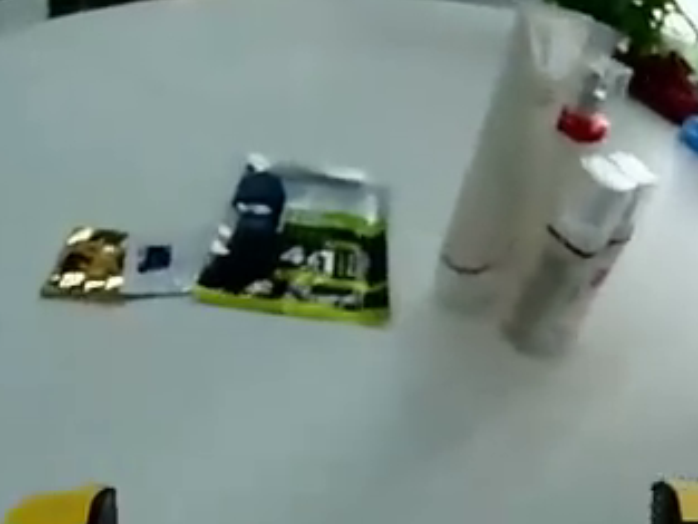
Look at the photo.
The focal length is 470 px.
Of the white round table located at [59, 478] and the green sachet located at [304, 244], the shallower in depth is the white round table.
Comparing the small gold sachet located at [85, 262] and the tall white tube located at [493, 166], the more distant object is the small gold sachet.
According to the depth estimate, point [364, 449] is 21.2 centimetres from the camera.
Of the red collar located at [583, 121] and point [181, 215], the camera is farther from point [181, 215].
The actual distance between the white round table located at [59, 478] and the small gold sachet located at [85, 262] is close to 14.7 centimetres.
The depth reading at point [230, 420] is 21.3 centimetres.
